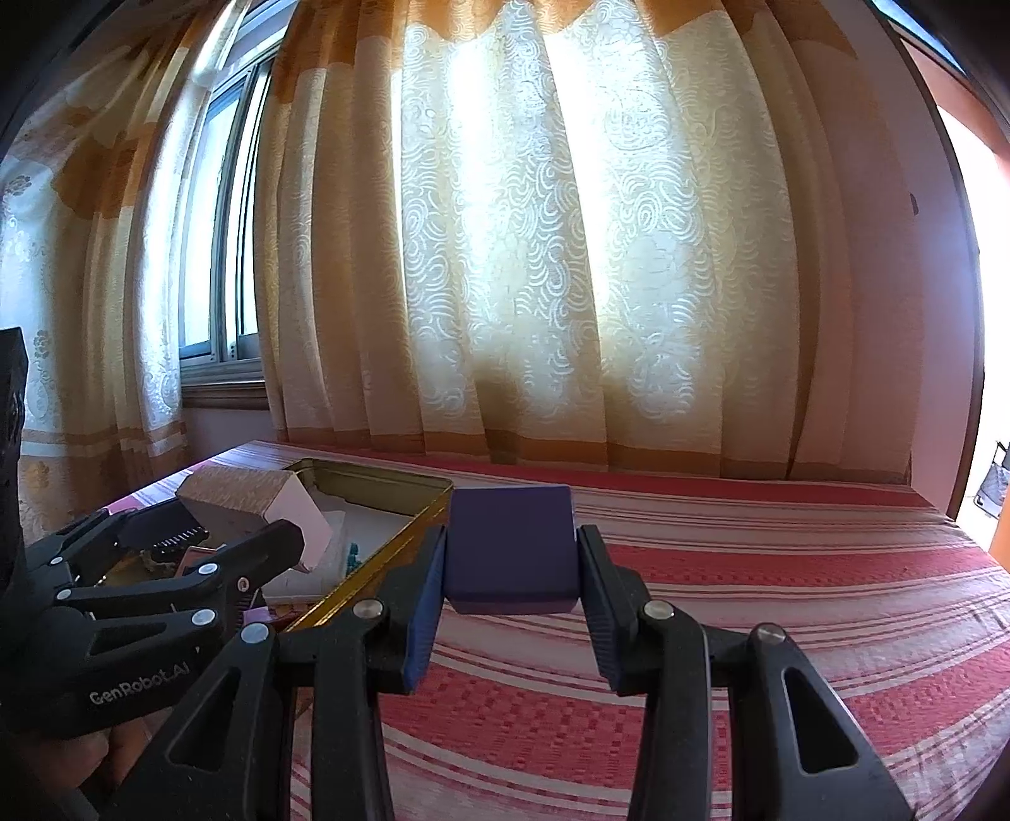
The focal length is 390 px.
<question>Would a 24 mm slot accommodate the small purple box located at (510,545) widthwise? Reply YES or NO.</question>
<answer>NO</answer>
